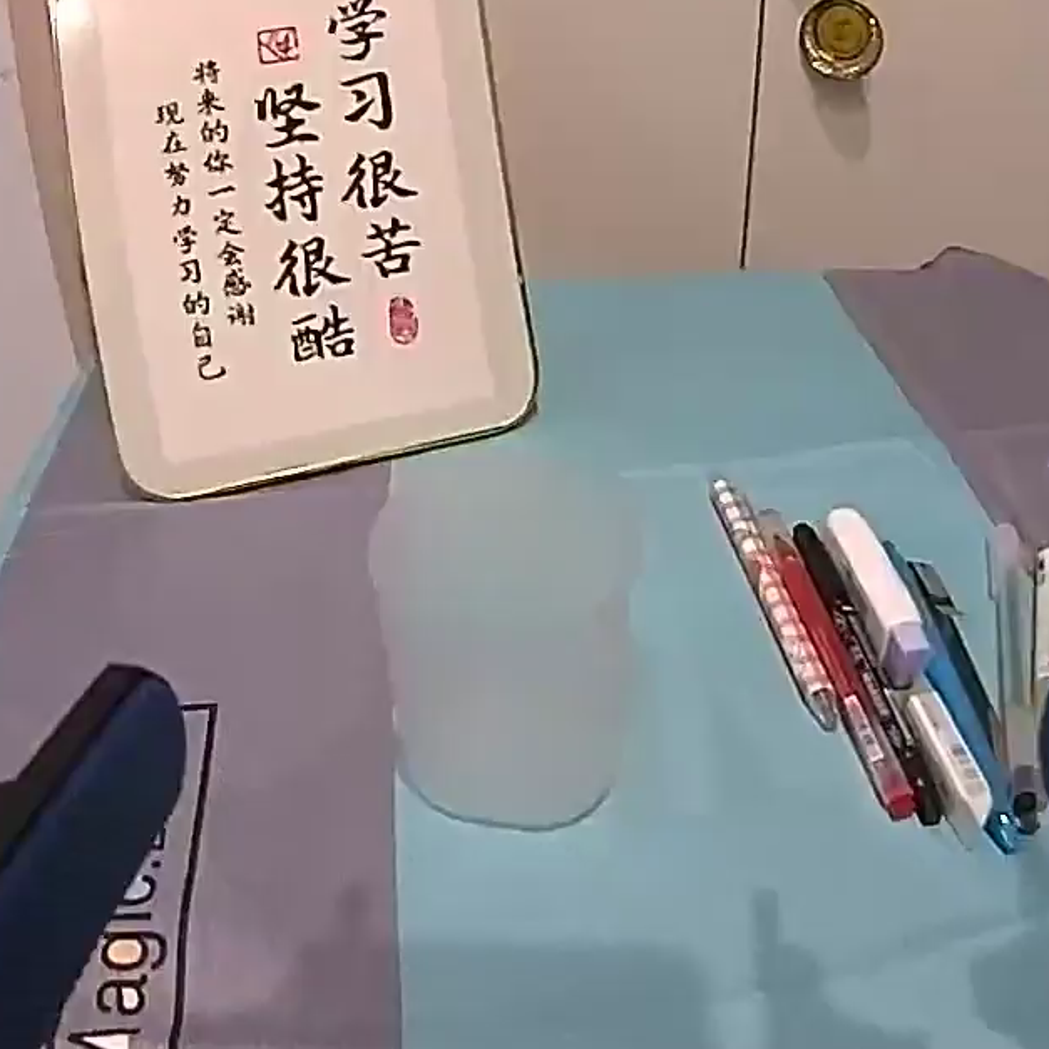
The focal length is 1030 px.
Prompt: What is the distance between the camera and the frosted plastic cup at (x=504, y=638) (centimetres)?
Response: The frosted plastic cup at (x=504, y=638) sits about 24.4 centimetres away.

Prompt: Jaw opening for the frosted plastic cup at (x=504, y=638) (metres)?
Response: Maybe 0.065 metres.

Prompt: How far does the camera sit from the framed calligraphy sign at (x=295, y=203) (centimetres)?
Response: Roughly 42.2 centimetres.

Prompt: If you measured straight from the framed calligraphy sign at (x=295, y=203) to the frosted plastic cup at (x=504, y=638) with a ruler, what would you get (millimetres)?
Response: Best guess: 253 millimetres.

